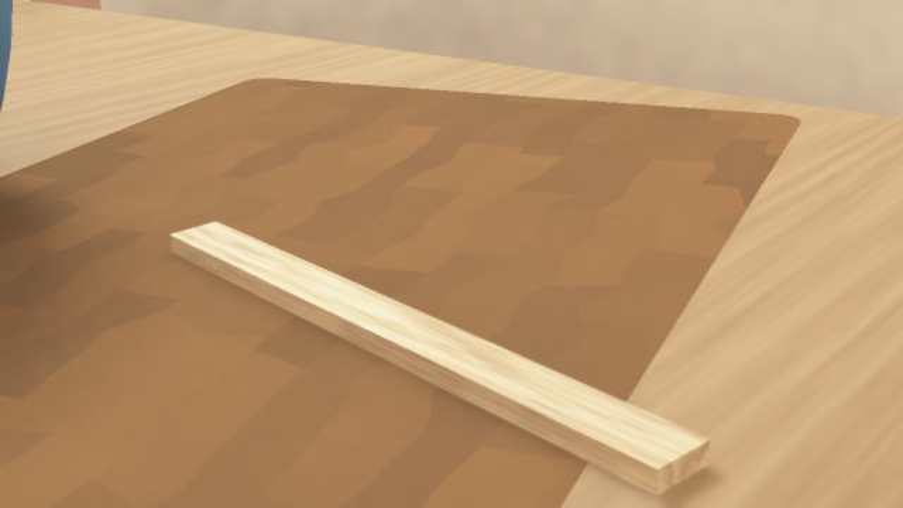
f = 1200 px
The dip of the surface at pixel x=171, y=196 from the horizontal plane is 0 deg.
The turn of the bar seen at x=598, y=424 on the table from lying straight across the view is 49 deg.
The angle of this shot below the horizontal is 21 deg.
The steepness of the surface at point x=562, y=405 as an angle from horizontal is 0 deg.
